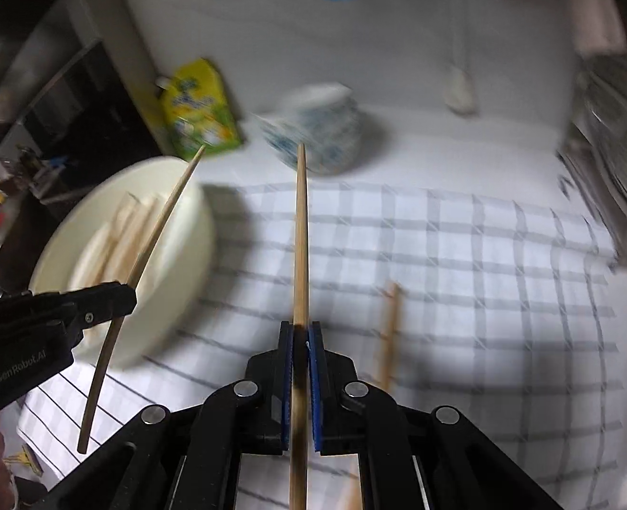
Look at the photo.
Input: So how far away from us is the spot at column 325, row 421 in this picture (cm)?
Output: 6.9 centimeters
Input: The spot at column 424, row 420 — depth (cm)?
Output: 7.0 centimeters
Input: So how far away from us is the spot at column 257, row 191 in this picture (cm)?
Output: 35.3 centimeters
